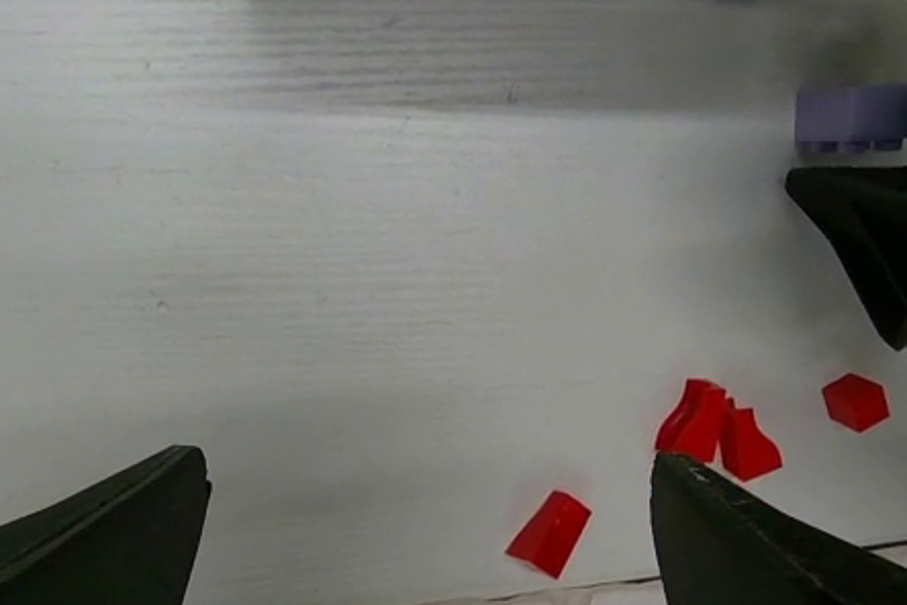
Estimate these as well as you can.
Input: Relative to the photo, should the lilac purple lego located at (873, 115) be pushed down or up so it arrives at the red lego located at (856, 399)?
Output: Down
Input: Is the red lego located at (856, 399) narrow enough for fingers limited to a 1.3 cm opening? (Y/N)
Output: N
